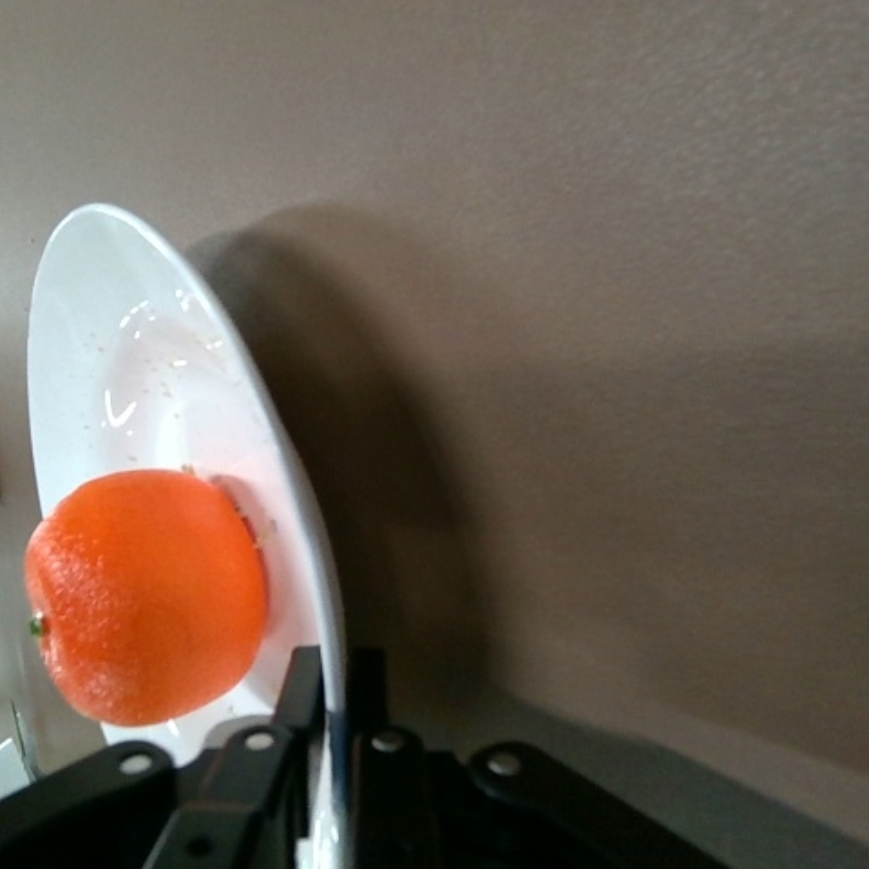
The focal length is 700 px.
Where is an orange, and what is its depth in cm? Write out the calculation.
Pixel: (142, 565)
Edges: (108, 476), (185, 709)
Size in pixels = √((185 - 108)² + (709 - 476)²) = 245 px
True size ≈ 6.7 cm
Distance = focal length × true size / size in pixels = 700 × 6.7 / 245 = 19.1 cm
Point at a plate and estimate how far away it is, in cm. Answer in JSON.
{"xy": [142, 372], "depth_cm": 23.5}
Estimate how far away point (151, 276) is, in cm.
20.6
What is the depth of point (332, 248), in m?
0.17
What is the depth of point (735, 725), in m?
0.11
